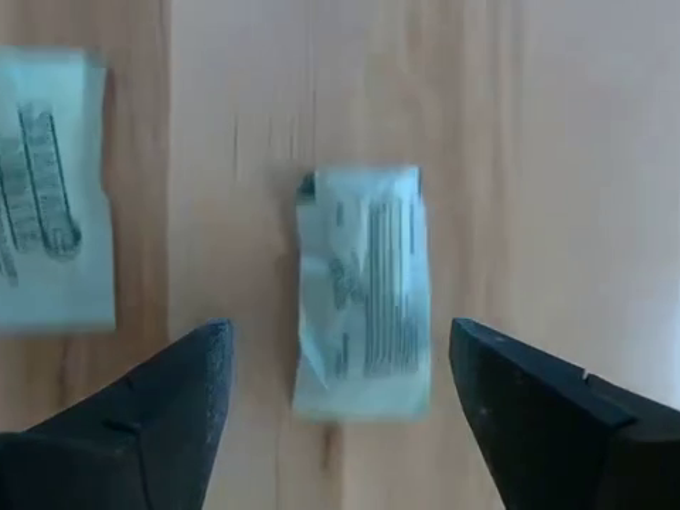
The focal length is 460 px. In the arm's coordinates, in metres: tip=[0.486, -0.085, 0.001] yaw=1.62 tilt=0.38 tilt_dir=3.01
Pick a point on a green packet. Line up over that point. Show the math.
Green packet: at (30, 238)
Going straight down, the gripper lands at: (345, 333)
Offset right in the picture ≈ -0.072 m
Offset up in the picture ≈ 0.022 m
Picture right, in the arm's axes = (cos(yaw), sin(yaw)) = (cos(1.62), sin(1.62)) = (-0.049, 0.999)
Picture up, in the arm's axes = (-sin(yaw), cos(yaw)) = (-0.999, -0.049)
Move = offset right × picture right + offset up × picture up = -0.072 × (-0.049, 0.999) + 0.022 × (-0.999, -0.049) = (-0.018, -0.073) m
Target = tip + move = (0.486, -0.085) + (-0.018, -0.073) = (0.468, -0.158) m
Distance to move = √((-0.018)² + (-0.073)²) = 0.075 m
Lined up to begin with (within 0.02 m)? 0.075 ≥ 0.02, so no
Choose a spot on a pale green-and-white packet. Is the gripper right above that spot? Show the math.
Pale green-and-white packet: at (363, 376)
Going straight down, the gripper lands at: (345, 333)
Offset right in the picture ≈ 0.004 m
Offset up in the picture ≈ -0.011 m
Picture right, in the arm's axes = (cos(yaw), sin(yaw)) = (cos(1.62), sin(1.62)) = (-0.049, 0.999)
Picture up, in the arm's axes = (-sin(yaw), cos(yaw)) = (-0.999, -0.049)
Move = offset right × picture right + offset up × picture up = 0.004 × (-0.049, 0.999) + (-0.011) × (-0.999, -0.049) = (0.011, 0.005) m
Target = tip + move = (0.486, -0.085) + (0.011, 0.005) = (0.497, -0.080) m
Distance to move = √(0.011² + 0.005²) = 0.012 m
Lined up (within 0.02 m)? 0.012 < 0.02, so yes
